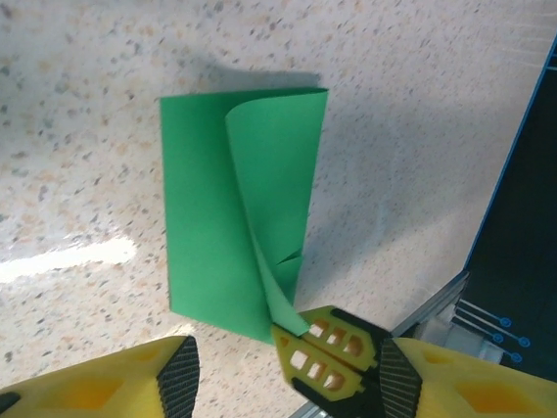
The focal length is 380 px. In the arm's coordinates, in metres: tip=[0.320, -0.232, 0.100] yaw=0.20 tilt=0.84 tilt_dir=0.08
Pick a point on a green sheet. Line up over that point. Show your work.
Green sheet: at (239, 151)
Going straight down, the gripper lands at: (115, 221)
Offset right in the picture ≈ 0.060 m
Offset up in the picture ≈ 0.011 m
Picture right, in the arm's axes = (cos(yaw), sin(yaw)) = (cos(0.20), sin(0.20)) = (0.980, 0.199)
Picture up, in the arm's axes = (-sin(yaw), cos(yaw)) = (-0.199, 0.980)
Move = offset right × picture right + offset up × picture up = 0.060 × (0.980, 0.199) + 0.011 × (-0.199, 0.980) = (0.057, 0.023) m
New position = tip + move = (0.320, -0.232) + (0.057, 0.023) = (0.377, -0.209) m
Length of the move = √(0.057² + 0.023²) = 0.061 m
Lined up before the move (within 0.02 m)? 0.061 ≥ 0.02, so no
